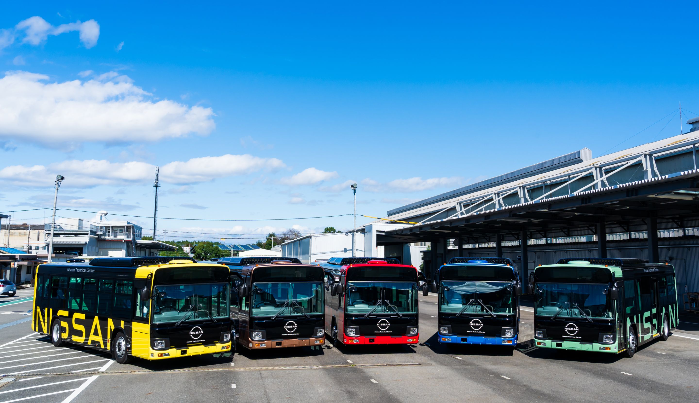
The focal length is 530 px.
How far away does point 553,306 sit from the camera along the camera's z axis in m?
14.8

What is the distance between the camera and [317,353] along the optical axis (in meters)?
15.6

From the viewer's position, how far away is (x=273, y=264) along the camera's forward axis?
583 inches

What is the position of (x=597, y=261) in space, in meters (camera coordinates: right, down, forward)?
(7.29, 1.75, 15.47)

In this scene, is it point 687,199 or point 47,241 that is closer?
point 687,199

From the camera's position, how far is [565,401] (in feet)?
33.6

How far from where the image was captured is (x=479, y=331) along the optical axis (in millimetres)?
15141

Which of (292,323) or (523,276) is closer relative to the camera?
(292,323)

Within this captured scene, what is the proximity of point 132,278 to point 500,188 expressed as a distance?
4413 cm

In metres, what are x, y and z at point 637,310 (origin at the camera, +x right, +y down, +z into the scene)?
(8.66, 3.26, 15.81)

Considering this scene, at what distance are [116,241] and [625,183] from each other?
210ft

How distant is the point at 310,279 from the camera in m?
15.0

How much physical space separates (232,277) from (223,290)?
3404mm

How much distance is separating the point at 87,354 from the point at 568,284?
13.8 m

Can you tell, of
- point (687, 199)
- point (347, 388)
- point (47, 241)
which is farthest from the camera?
point (47, 241)

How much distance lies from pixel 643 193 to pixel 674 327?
5619mm

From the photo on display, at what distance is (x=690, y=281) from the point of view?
103ft

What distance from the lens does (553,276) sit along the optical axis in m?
15.0

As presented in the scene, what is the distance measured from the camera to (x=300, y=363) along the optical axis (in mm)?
14055

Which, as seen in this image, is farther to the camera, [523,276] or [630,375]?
[523,276]

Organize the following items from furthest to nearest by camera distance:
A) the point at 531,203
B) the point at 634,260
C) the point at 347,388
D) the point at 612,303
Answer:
the point at 531,203 > the point at 634,260 > the point at 612,303 > the point at 347,388

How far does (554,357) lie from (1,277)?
51.6 metres

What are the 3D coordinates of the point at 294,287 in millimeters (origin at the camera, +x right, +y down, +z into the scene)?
(-1561, 2429, 14828)
